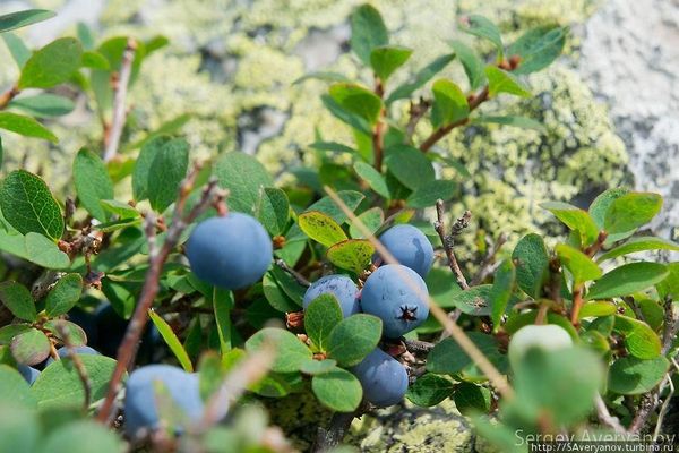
Query: Measure the width of the blueberry cluster @ 387,305 from the image.
Result: 16 mm
Query: How far is the blueberry cluster @ 387,305 from me, looking through this camera?
Result: 159 mm
Query: What length does the blueberry cluster @ 387,305 have?
Result: 23 mm
Query: ok so the blueberry @ 230,250 and the green leaf @ 558,384, which one is further away from the camera in this shot
Result: the blueberry
Query: How much distance lies between the blueberry @ 230,250 and the thin twig @ 154,281, point to point?
Result: 12 mm
